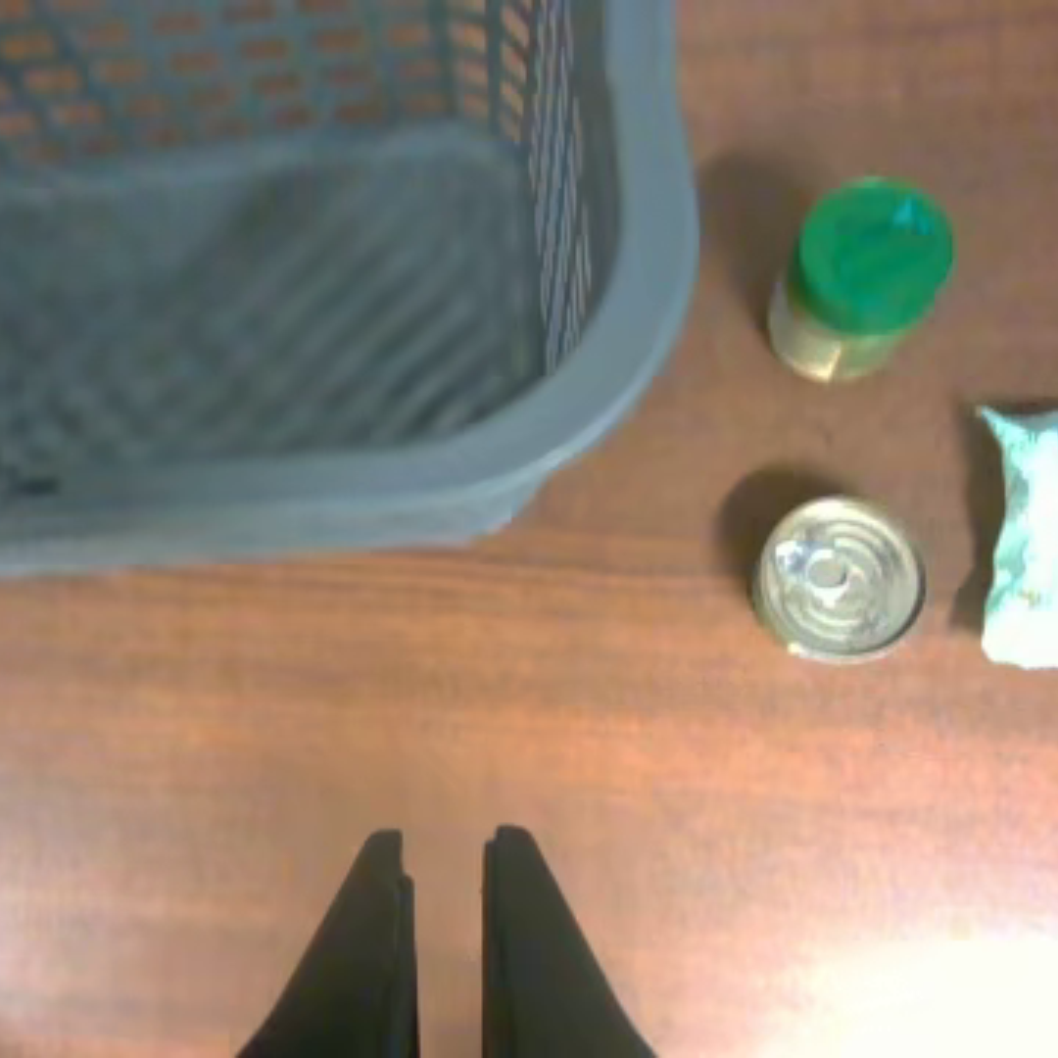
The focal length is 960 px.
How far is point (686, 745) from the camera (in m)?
0.468
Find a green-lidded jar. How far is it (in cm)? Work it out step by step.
Pixel: (871, 263)
Opposite edges: (812, 378), (907, 186)
Apparent span = sqrt((907 - 812)^2 + (378 - 186)^2) = 214 px
Actual span ≈ 9.8 cm
Depth = focal length * actual span / apparent span = 960 * 9.8 / 214 = 44.0 cm
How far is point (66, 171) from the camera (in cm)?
54.3
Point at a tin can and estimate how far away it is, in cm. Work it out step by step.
Pixel: (839, 589)
Opposite edges: (781, 523), (897, 640)
Apparent span = sqrt((897 - 781)^2 + (640 - 523)^2) = 165 px
Actual span ≈ 7.4 cm
Depth = focal length * actual span / apparent span = 960 * 7.4 / 165 = 43.1 cm
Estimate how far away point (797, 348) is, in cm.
47.0
